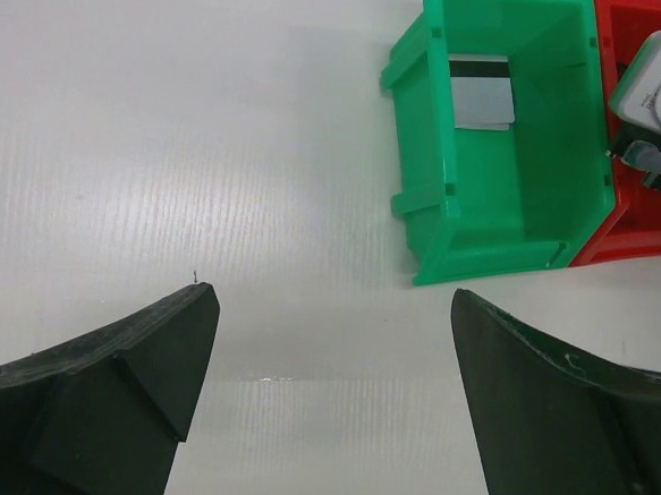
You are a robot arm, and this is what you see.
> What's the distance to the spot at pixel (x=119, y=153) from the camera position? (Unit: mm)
278
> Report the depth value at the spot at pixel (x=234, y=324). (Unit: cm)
28.9
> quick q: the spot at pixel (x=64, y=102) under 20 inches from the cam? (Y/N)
Y
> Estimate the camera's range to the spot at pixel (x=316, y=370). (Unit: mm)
300
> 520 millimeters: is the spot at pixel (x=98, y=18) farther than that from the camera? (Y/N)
N
